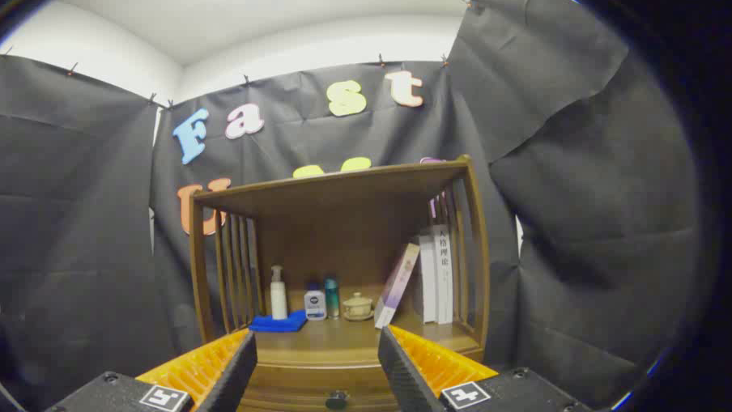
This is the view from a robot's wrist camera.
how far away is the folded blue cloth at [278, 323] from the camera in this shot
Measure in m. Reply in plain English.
The camera sees the folded blue cloth at [278, 323] at a depth of 0.580 metres.
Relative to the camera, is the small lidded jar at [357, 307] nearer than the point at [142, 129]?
yes
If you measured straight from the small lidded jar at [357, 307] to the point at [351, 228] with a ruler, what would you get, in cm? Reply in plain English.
The estimated distance from the point at [351, 228] to the small lidded jar at [357, 307] is 26.7 centimetres.
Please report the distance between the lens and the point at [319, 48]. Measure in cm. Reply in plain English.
Measured from the camera, the point at [319, 48] is 189.3 centimetres away.
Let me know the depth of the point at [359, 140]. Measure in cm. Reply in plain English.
Relative to the camera, the point at [359, 140] sits at a depth of 136.3 centimetres.
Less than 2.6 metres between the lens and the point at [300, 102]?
yes
